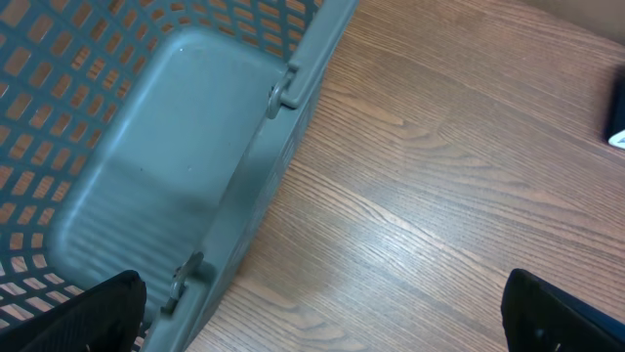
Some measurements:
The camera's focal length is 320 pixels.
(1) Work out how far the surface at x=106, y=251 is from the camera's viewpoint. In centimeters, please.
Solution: Roughly 40.3 cm.
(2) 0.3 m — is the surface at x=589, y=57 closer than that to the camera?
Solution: No.
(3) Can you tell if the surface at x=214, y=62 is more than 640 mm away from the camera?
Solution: No.
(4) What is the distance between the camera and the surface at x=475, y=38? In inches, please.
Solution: Roughly 18.1 in.
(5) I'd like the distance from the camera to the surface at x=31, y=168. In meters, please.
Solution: Roughly 0.341 m.
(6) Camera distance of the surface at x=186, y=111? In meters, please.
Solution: Roughly 0.437 m.
